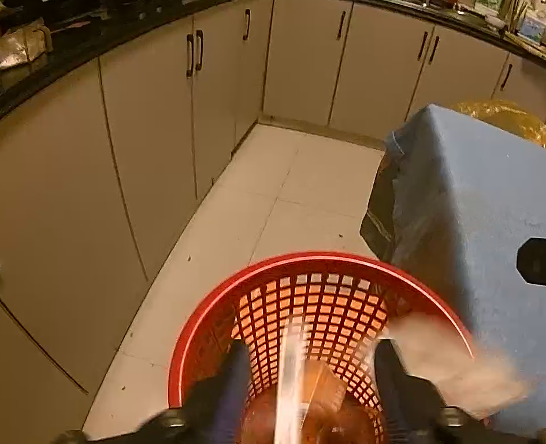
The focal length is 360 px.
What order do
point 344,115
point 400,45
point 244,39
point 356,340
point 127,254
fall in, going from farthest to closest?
1. point 344,115
2. point 400,45
3. point 244,39
4. point 127,254
5. point 356,340

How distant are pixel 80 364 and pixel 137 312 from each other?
31.0 cm

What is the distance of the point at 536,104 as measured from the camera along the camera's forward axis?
4.290ft

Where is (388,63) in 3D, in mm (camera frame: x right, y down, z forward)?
(511, -748, 1468)

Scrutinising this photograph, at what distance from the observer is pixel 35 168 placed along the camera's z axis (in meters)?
0.491

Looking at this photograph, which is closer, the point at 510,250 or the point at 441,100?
the point at 510,250

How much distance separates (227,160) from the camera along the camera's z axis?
60.96 inches

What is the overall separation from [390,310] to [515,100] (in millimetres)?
1650

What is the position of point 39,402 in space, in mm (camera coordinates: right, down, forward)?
(-505, 354, 553)

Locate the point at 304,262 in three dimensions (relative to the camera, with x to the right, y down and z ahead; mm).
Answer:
(23, 31, 267)

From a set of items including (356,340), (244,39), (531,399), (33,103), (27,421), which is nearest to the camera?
(531,399)

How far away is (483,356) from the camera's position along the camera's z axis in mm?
210

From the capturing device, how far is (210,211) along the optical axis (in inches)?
53.86

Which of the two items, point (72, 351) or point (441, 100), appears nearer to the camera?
point (72, 351)

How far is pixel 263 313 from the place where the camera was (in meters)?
0.279

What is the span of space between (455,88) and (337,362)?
1569 millimetres

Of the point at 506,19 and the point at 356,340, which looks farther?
the point at 506,19

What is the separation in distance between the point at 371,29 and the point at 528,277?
1588 millimetres

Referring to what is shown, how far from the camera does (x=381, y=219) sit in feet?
2.362

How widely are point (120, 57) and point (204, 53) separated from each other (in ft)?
1.370

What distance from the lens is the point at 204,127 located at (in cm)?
119.3

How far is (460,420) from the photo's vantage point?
0.215ft

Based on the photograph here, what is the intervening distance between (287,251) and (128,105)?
0.746m
